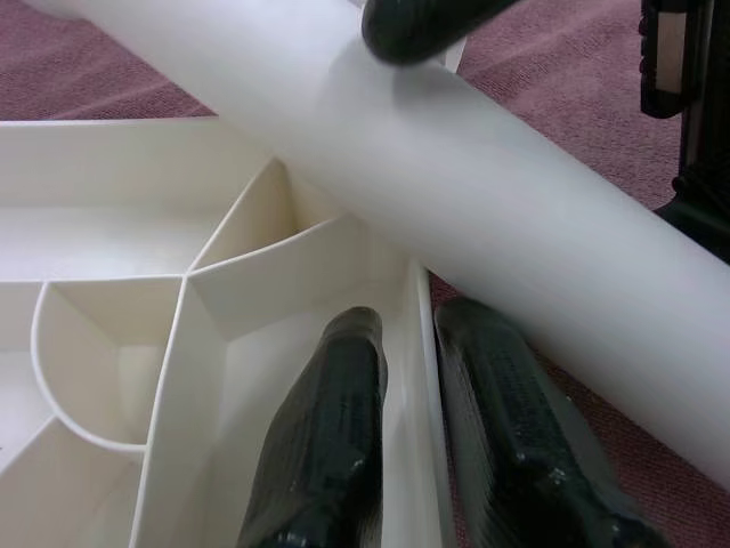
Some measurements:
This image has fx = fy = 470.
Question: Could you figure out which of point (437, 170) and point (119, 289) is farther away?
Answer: point (119, 289)

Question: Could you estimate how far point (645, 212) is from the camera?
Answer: about 8.7cm

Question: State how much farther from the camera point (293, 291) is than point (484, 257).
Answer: about 4.1cm

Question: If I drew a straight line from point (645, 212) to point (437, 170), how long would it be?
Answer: about 4.0cm

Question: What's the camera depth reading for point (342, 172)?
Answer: about 9.1cm

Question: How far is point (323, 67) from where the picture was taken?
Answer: about 8.7cm

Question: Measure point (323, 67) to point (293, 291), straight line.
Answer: about 6.0cm

